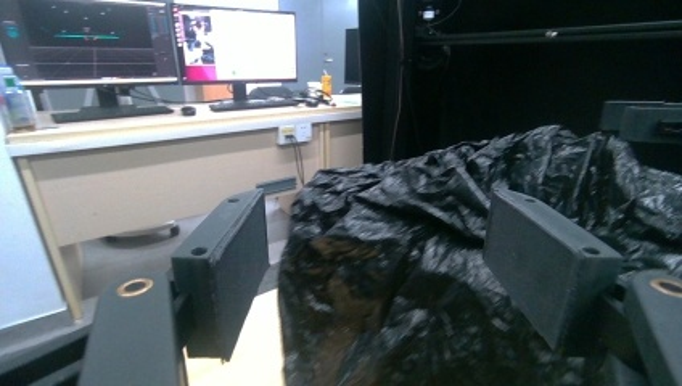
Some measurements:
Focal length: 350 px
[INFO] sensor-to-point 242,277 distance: 3.5 inches
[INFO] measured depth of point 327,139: 69.0 inches
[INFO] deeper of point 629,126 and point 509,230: point 629,126
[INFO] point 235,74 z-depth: 69.3 inches
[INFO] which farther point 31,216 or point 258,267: point 31,216
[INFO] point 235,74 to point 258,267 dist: 72.6 inches
